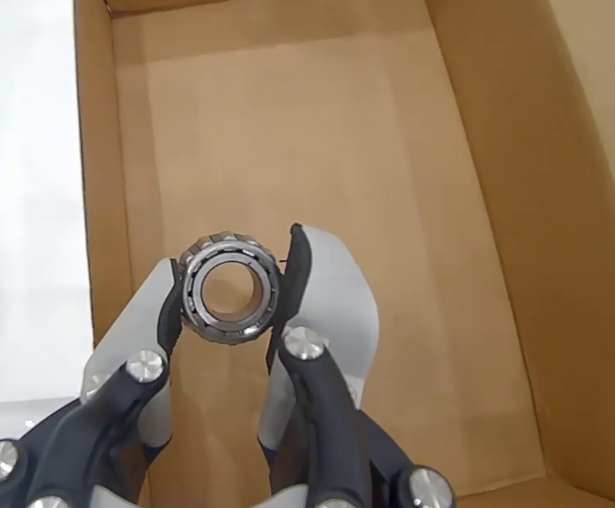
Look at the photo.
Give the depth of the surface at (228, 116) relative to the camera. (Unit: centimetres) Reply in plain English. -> I'd say 22.2 centimeters.
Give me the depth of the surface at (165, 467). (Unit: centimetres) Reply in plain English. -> I'd say 18.2 centimeters.
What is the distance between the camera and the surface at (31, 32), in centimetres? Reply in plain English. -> The camera is 21.6 centimeters from the surface at (31, 32).
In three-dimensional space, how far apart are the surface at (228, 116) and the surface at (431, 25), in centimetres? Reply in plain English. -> Best guess: 13.7 centimeters.
